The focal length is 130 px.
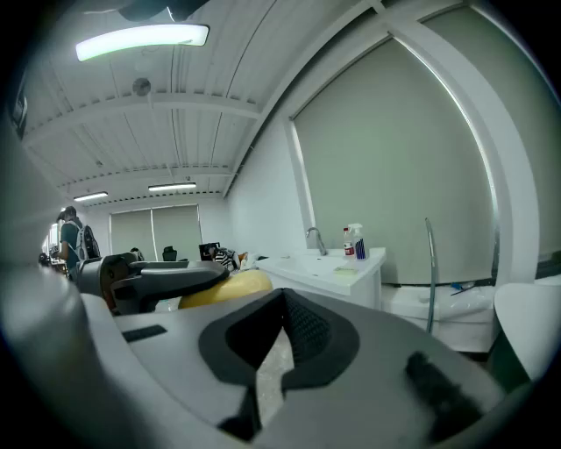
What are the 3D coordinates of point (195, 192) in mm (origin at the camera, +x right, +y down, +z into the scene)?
(-3251, -1104, 4276)

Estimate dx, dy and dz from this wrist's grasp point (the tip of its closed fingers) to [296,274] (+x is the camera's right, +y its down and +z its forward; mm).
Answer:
(85, 251, 640)

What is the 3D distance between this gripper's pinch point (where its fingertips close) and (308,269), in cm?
116.4

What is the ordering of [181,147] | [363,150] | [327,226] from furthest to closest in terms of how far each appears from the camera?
[181,147]
[327,226]
[363,150]

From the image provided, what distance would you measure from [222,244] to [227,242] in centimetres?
19.9

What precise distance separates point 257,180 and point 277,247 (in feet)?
4.232

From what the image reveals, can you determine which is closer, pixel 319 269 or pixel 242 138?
pixel 319 269

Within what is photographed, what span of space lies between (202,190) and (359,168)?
16.365ft

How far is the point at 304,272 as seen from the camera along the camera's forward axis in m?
1.180

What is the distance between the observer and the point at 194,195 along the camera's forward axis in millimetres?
4278

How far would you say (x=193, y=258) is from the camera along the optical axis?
13.191 ft

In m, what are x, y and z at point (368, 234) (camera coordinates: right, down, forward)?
(0.722, 0.103, 1.010)

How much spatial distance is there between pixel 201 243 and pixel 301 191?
14.116ft

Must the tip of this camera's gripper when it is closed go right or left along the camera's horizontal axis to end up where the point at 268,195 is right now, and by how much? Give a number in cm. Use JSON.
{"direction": "left", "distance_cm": 22.4}

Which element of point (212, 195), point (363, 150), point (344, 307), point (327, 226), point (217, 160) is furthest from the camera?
point (212, 195)

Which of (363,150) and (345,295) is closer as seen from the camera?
(345,295)

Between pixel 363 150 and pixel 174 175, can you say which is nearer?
pixel 363 150

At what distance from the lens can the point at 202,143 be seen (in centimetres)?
217.0

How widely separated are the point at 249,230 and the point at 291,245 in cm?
152.7

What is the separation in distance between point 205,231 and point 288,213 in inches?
153.32

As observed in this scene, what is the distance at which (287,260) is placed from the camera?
130.2cm

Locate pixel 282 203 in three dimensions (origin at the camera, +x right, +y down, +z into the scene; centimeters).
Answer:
(-1.1, -25.7, 172.8)

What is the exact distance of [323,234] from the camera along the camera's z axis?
1.417 metres

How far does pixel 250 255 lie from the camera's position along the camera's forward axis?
244.1 cm

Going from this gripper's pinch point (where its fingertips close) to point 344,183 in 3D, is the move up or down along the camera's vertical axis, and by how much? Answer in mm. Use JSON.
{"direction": "up", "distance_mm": 418}

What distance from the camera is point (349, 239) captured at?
2.866ft

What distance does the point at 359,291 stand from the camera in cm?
55.2
